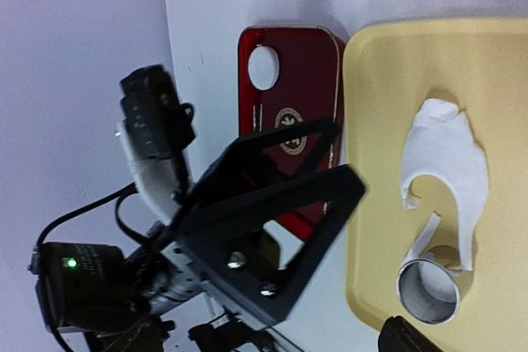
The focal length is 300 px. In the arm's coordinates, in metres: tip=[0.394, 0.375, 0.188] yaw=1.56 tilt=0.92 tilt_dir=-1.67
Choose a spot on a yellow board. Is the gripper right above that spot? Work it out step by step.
Yellow board: pixel (497, 67)
Where the gripper would land: (468, 193)
Offset right in the image: about 0.006 m
Offset up in the image: about 0.094 m
Image right, in the arm's axes = (cos(yaw), sin(yaw)) = (cos(1.56), sin(1.56)) = (0.011, 1.000)
Image up, in the arm's axes = (-sin(yaw), cos(yaw)) = (-1.000, 0.011)
Move = offset right * image right + offset up * image up = 0.006 * (0.011, 1.000) + 0.094 * (-1.000, 0.011) = (-0.094, 0.007) m
New position = tip + move = (0.394, 0.375) + (-0.094, 0.007) = (0.300, 0.382) m
Length of the move = sqrt((-0.094)^2 + 0.007^2) = 0.094 m
Lined up (within 0.02 m)? 0.094 >= 0.02, so no
